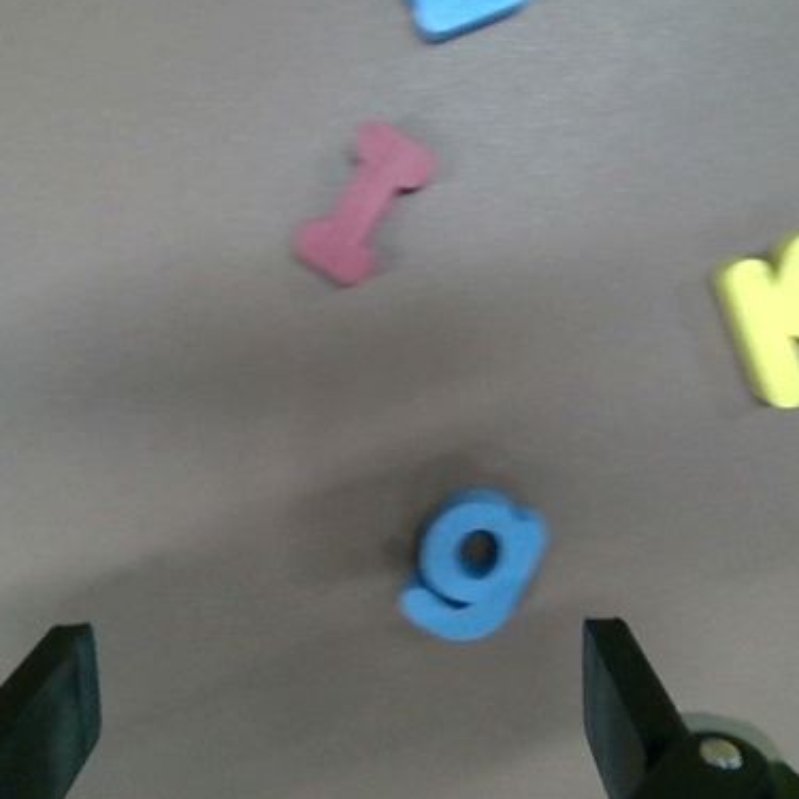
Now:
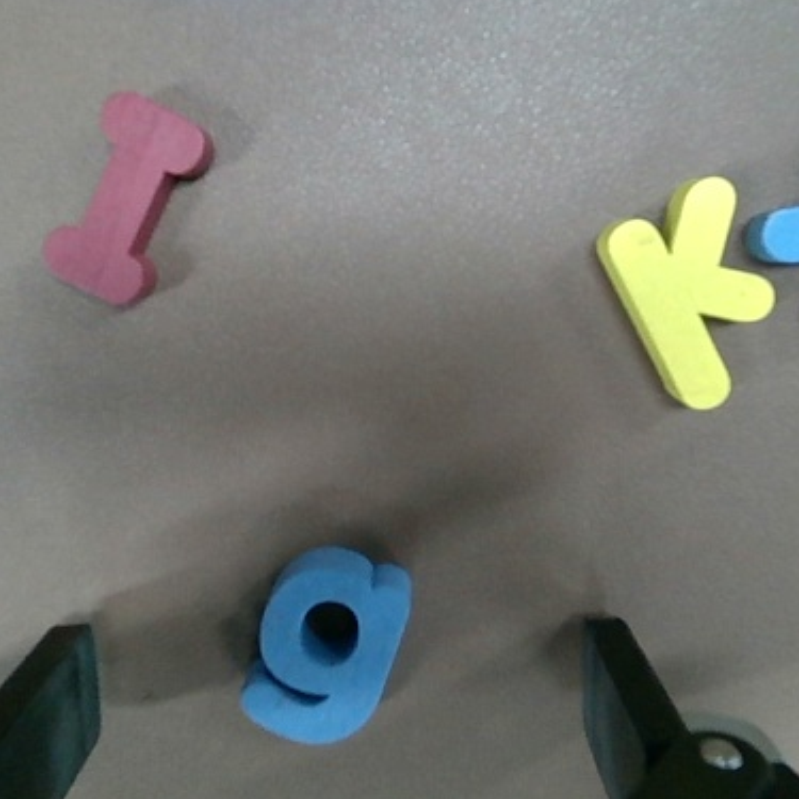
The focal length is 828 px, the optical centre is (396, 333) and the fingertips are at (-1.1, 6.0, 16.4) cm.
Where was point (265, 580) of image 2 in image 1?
[428, 510]
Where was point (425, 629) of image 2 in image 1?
[549, 559]
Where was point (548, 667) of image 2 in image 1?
[644, 596]
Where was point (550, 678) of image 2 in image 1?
[645, 604]
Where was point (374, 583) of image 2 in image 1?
[517, 519]
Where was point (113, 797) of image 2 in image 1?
[286, 671]
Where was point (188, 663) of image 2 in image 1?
[360, 570]
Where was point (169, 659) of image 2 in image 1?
[345, 566]
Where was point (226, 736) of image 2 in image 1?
[385, 629]
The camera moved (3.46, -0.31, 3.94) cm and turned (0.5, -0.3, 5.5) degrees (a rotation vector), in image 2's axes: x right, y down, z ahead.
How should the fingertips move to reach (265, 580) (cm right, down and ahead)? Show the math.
Same point in image 1: (428, 510)
Lens distortion: small
Corrected for the turn = (428, 510) rotated by (-0.5, 0.3, -5.5) degrees = (450, 514)
Shift in x = 450 − 265 = 185 px
Pixels from centre = 450 − 396 = 54 px
Depth = (focal length × move right − pixels from centre × move ahead) ÷ shift = (828 × 3.46 − 54 × 3.94) ÷ 185 = (2864.88 − 212.76) ÷ 185 = 2652.12 ÷ 185 = 14.3 cm
Right of the camera = (x − centre x) × depth ÷ focal length = (265 − 396) × 14.3 ÷ 828 = -2.3 cm
Down from the camera = (y − centre y) × depth ÷ focal length = (580 − 333) × 14.3 ÷ 828 = 4.3 cm
Offset = (right, down, depth) − fingertips = (-2.3, 4.3, 14.3) − (-1.1, 6.0, 16.4) = (-1.2, -1.7, -2.1) cm
Would the fingertips close on that exact spot? no
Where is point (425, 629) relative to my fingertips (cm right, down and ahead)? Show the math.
Same point in image 1: (549, 559)
Lens distortion: small
Corrected for the turn = (549, 559) rotated by (-0.5, 0.3, -5.5) degrees = (575, 551)
Shift in x = 575 − 425 = 150 px
Pixels from centre = 575 − 396 = 179 px
Depth = (focal length × move right − pixels from centre × move ahead) ÷ shift = (828 × 3.46 − 179 × 3.94) ÷ 150 = (2864.88 − 705.26) ÷ 150 = 2159.62 ÷ 150 = 14.4 cm
Right of the camera = (x − centre x) × depth ÷ focal length = (425 − 396) × 14.4 ÷ 828 = 0.5 cm
Down from the camera = (y − centre y) × depth ÷ focal length = (629 − 333) × 14.4 ÷ 828 = 5.1 cm
Offset = (right, down, depth) − fingertips = (0.5, 5.1, 14.4) − (-1.1, 6.0, 16.4) = (1.6, -0.9, -2.0) cm
Would the fingertips close on that exact spot? yes
